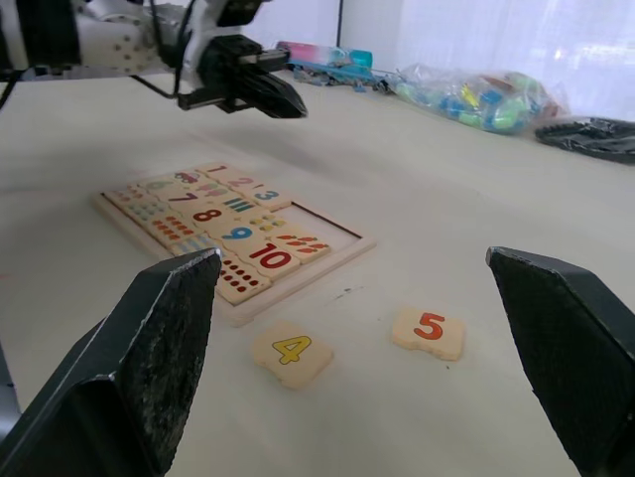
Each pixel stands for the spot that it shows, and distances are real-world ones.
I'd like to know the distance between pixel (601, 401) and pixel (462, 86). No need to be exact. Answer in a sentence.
Going straight from pixel (601, 401) to pixel (462, 86) covers 0.67 m.
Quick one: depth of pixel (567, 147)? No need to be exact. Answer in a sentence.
Pixel (567, 147) lies at roughly 0.55 m from the camera.
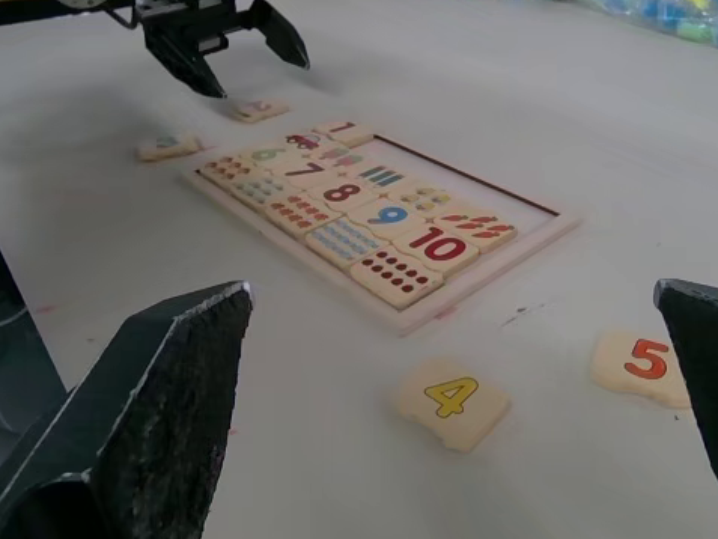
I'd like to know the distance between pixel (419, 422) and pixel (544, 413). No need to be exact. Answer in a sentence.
Going straight from pixel (419, 422) to pixel (544, 413) covers 0.05 m.
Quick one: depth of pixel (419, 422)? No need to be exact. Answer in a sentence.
Pixel (419, 422) lies at roughly 0.21 m from the camera.
